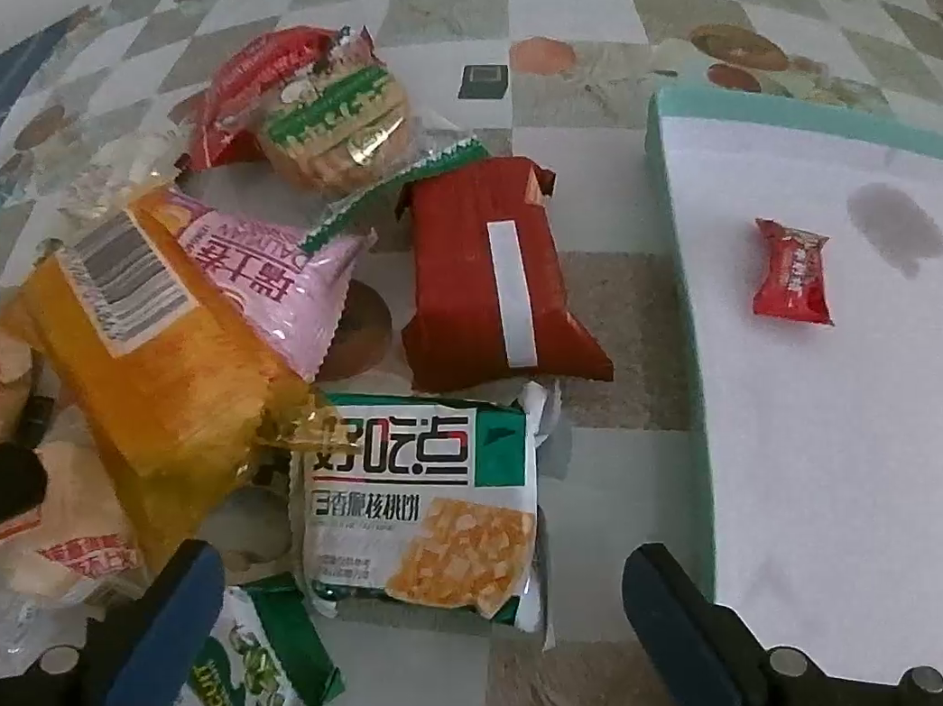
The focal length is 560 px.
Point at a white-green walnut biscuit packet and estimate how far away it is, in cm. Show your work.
Location: (423, 513)
Opposite edges: (417, 603), (421, 398)
Apparent span = √((421 - 417)² + (603 - 398)²) = 205 px
Actual span ≈ 5.0 cm
Depth = focal length × actual span / apparent span = 560 × 5.0 / 205 = 13.7 cm
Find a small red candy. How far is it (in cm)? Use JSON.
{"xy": [793, 274], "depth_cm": 14.1}
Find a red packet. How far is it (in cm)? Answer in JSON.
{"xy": [500, 279], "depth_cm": 14.6}
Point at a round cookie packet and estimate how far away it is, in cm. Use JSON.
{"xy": [337, 125], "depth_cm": 16.0}
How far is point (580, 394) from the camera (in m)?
0.158
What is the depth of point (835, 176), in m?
0.163
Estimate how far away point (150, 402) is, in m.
0.111
